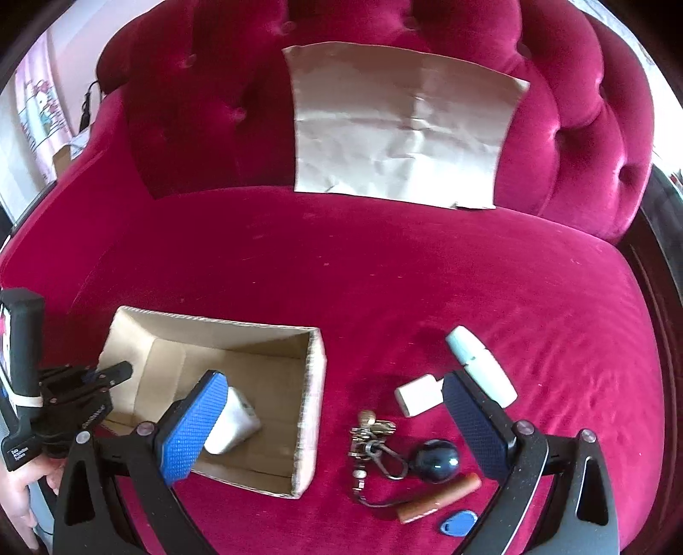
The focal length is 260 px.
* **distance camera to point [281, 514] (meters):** 0.166
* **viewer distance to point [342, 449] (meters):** 0.198
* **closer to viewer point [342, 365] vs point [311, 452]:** point [311, 452]
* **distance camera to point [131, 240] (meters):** 0.371
